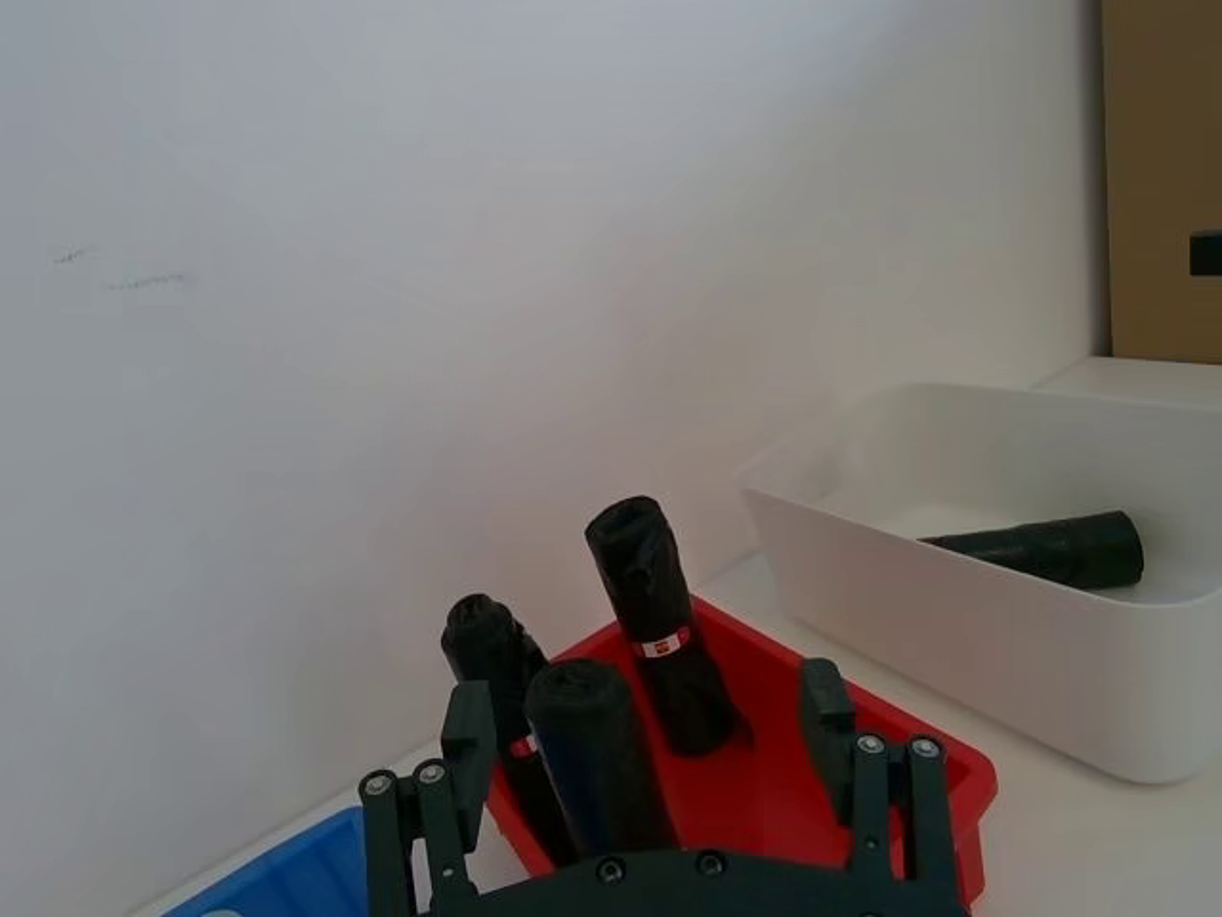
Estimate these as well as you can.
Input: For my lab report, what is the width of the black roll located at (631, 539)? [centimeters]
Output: Approximately 4.0 cm.
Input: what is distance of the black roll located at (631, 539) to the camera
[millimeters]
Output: Roughly 395 mm.
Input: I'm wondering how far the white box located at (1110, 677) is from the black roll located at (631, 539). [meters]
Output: About 0.225 m apart.
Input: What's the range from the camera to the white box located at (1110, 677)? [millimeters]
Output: Looks like 326 mm.
